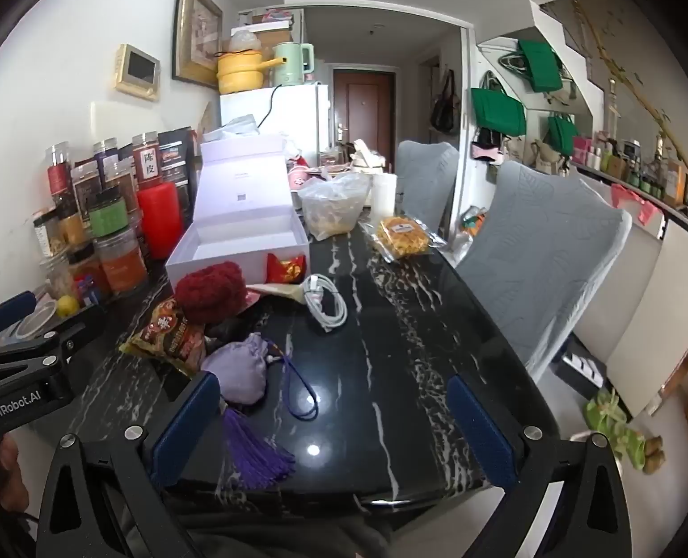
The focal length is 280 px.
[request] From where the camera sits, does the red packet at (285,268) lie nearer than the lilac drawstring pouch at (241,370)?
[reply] No.
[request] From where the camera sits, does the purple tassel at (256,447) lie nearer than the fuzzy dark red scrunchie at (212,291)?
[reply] Yes.
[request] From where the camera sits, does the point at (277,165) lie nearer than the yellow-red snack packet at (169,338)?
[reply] No.
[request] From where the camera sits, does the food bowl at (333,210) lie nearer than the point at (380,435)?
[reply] No.
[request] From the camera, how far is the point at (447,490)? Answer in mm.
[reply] 157 mm.
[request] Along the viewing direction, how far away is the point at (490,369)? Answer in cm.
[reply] 26.2 cm.
